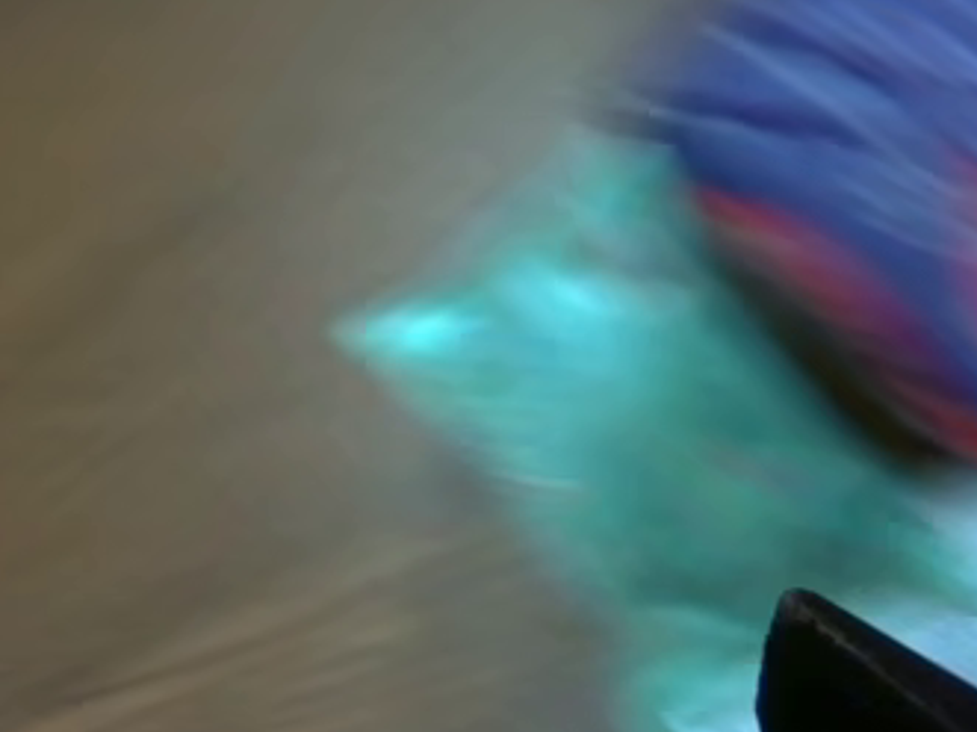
The sideways correction needed to align the end effector with the green packet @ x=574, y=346 is 0.06 meters right.
Ignoring sideways offset, the green packet is ahead of the fingertips along the approach axis by 0.15 meters.
